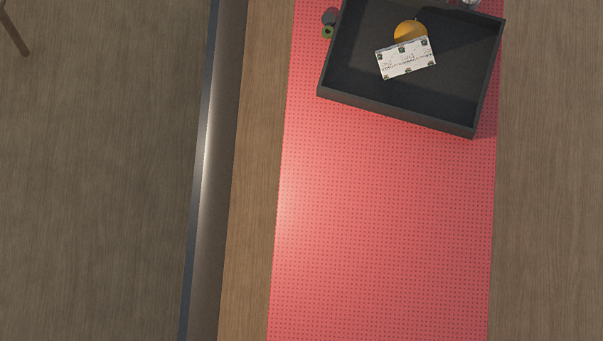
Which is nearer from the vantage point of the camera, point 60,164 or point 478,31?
point 478,31

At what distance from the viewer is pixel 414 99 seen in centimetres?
345.9

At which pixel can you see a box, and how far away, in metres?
(404, 57), 3.353 metres

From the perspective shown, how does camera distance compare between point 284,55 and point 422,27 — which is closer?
point 422,27

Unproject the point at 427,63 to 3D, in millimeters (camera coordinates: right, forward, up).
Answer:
(304, 3355, 257)

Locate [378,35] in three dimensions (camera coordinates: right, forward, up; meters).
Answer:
(0.193, 3.495, 0.339)

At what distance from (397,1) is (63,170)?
4.289ft

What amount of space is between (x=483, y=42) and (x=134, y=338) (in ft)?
4.660

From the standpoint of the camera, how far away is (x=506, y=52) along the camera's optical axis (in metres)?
4.360

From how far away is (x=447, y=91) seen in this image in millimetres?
3464

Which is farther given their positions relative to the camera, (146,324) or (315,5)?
(146,324)

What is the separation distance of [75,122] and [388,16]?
4.051 ft

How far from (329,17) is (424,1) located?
24.2 centimetres

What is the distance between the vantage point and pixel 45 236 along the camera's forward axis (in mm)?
4221

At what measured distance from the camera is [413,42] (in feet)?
10.978

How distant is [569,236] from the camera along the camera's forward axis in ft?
13.885

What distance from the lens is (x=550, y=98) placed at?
170.39 inches

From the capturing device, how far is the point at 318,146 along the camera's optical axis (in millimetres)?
3434

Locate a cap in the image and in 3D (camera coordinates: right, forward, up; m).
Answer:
[328,18], at (0.069, 3.494, 0.380)
